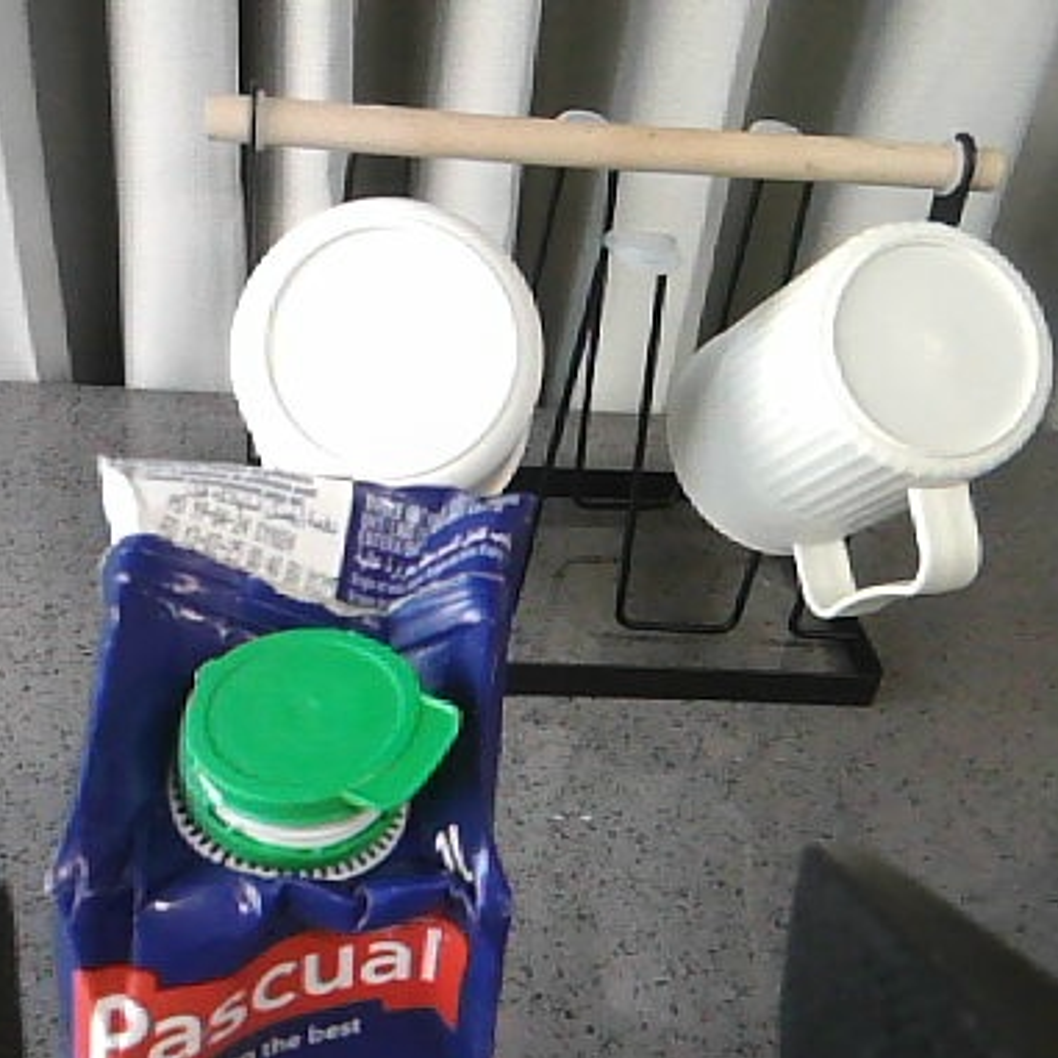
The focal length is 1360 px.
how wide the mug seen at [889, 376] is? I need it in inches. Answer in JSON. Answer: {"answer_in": 4.4}
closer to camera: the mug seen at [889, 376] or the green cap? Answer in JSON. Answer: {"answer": "green cap"}
